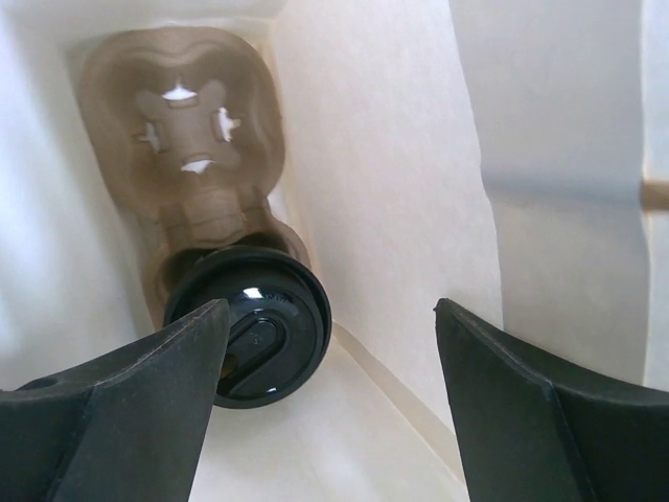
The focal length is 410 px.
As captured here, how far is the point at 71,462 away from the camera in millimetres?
62

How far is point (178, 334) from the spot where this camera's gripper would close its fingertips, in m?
0.06

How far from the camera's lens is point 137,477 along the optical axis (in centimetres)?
8.1

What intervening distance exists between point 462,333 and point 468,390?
0.62 inches

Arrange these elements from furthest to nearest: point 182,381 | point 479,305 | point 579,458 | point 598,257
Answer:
point 479,305 → point 182,381 → point 598,257 → point 579,458

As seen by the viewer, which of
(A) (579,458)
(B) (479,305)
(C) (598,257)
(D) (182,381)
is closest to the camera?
(A) (579,458)

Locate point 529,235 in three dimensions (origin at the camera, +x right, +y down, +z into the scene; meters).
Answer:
(0.047, -0.005, 0.099)

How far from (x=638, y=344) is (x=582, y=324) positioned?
1.1 centimetres

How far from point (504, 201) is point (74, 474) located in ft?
0.34

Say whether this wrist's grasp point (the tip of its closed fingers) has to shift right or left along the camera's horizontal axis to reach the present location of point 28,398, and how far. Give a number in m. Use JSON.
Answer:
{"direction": "left", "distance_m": 0.040}

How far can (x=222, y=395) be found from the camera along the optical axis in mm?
204

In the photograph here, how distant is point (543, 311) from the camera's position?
10.0cm

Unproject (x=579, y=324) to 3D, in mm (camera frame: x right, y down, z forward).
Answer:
(54, 15, 91)

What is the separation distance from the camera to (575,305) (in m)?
0.09

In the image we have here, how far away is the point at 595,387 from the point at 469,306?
61 mm

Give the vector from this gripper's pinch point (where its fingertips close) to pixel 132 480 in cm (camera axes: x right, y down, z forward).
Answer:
(-3.8, 2.5, -7.0)

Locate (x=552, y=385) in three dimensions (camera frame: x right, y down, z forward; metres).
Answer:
(0.039, 0.023, 0.072)

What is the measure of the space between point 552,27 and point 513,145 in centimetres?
2.5

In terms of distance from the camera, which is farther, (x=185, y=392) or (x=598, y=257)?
(x=185, y=392)

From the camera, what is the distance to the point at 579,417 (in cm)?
6.1

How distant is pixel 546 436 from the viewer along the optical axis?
0.232ft

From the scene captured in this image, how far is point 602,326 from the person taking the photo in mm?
86

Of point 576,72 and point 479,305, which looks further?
point 479,305

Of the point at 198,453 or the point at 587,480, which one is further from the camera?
the point at 198,453

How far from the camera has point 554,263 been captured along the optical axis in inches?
3.68

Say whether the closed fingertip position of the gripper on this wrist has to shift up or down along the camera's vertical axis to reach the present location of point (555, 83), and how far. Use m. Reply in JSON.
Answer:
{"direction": "up", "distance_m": 0.053}

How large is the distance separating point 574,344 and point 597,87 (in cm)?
5.5
